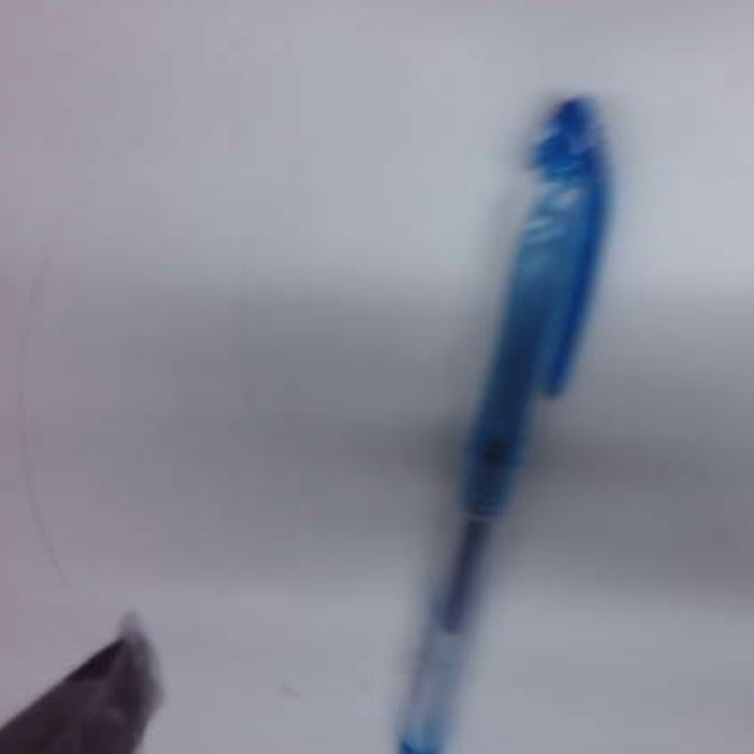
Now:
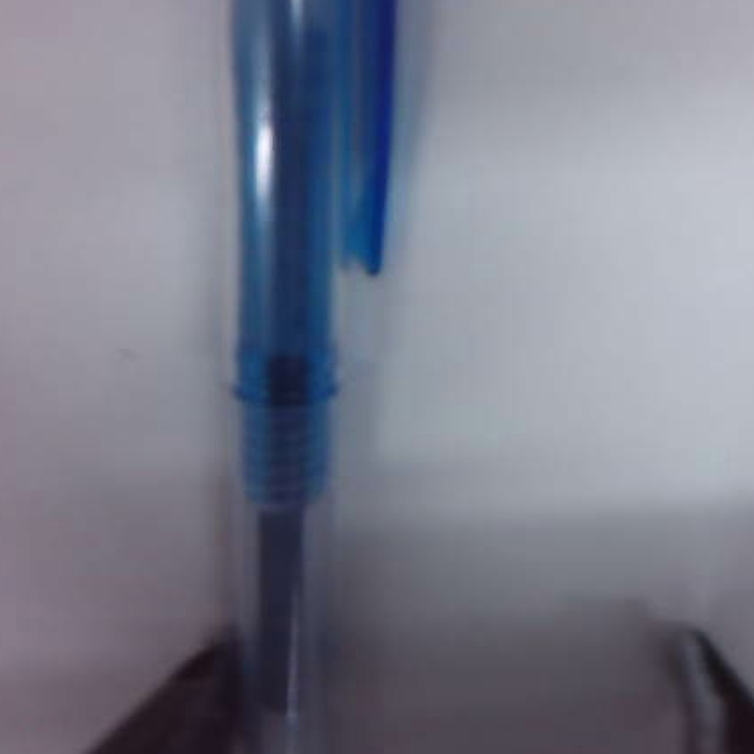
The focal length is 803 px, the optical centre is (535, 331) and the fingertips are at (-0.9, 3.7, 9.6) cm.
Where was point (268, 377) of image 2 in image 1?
[484, 448]
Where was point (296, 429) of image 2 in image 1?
[494, 478]
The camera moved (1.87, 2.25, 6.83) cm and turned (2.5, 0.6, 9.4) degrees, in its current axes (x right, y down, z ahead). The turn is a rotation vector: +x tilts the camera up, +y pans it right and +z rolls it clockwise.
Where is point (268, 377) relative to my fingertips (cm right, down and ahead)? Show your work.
Match in image 1: (484, 448)
Lens distortion: small
Corrected for the turn = (484, 448) rotated by (-2.5, -0.6, -9.4) degrees = (498, 491)
Disparity in x = 498 - 268 = 230 px
Pixels from centre = 498 - 535 = -37 px
Depth = (focal length * move right - pixels from centre * move ahead) / disparity = (803 * 1.87 - (-37) * 6.83) / 230 = (1501.61 - (-252.71)) / 230 = 1754.32 / 230 = 7.6 cm
Right of the camera = (x - centre x) * depth / focal length = (268 - 535) * 7.6 / 803 = -2.5 cm
Down from the camera = (y - centre y) * depth / focal length = (377 - 331) * 7.6 / 803 = 0.4 cm
Offset = (right, down, depth) - fingertips = (-2.5, 0.4, 7.6) - (-0.9, 3.7, 9.6) = (-1.6, -3.3, -2.0) cm
Between the fingers? no
